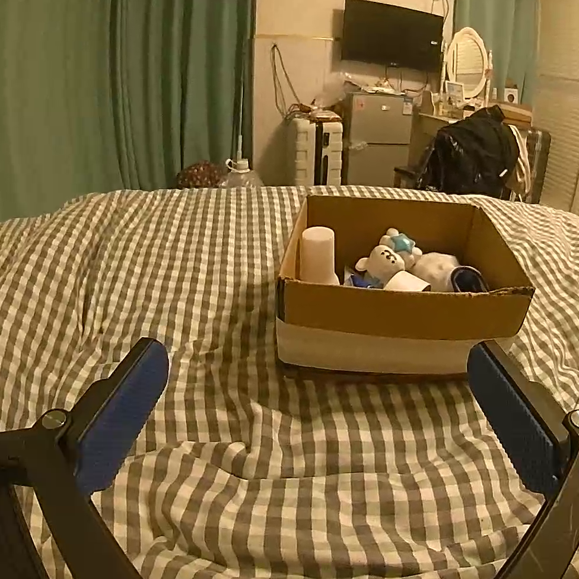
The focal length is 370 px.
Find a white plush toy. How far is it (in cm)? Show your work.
Position in the image: (395, 240)
Opposite edges: (386, 232), (416, 261)
Size in the image = √((416 − 386)² + (261 − 232)²) = 42 px
True size ≈ 4.8 cm
Depth = focal length × true size / size in the image = 370 × 4.8 / 42 = 42.3 cm
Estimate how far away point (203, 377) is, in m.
0.313
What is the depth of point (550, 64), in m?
2.251
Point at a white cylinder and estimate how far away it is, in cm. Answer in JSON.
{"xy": [316, 245], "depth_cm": 35.8}
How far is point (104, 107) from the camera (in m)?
1.818
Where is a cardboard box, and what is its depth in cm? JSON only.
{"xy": [325, 325], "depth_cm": 28.3}
